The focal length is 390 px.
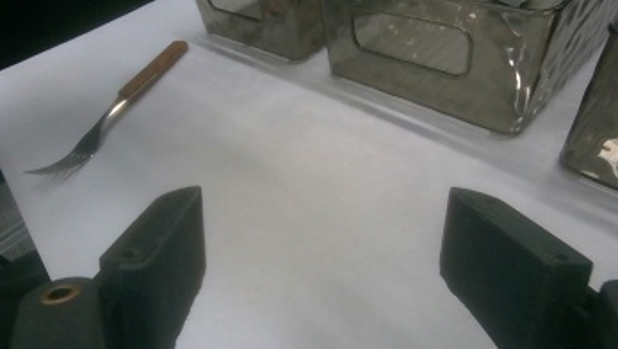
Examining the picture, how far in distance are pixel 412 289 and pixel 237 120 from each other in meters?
0.180

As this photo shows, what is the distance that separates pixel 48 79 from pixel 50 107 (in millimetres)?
65

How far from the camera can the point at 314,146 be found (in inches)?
10.25

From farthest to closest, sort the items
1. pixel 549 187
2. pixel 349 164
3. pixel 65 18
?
pixel 65 18 > pixel 349 164 > pixel 549 187

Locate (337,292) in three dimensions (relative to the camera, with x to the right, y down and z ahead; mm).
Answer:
(13, 57, 185)

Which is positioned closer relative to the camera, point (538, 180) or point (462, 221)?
point (462, 221)

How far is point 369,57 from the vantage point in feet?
0.899

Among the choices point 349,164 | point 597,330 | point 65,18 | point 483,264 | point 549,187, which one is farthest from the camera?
point 65,18

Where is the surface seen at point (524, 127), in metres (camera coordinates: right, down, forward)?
(0.128, -0.028, 0.237)

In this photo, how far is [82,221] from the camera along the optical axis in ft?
0.798

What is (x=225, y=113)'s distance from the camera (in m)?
0.305

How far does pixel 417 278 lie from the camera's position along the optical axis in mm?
184

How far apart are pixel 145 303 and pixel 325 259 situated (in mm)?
141

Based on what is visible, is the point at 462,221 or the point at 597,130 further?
the point at 597,130

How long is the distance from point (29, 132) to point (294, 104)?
242 mm

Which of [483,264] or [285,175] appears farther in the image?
[285,175]

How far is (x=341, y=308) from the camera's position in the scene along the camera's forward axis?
0.587 ft

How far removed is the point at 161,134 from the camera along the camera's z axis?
0.298 metres

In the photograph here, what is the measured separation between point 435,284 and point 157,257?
0.482ft

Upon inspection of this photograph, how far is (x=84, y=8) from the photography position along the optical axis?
1027mm

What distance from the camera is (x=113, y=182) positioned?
0.266 metres

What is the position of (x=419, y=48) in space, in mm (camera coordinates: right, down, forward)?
(67, -77, 242)

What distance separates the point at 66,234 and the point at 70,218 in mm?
14
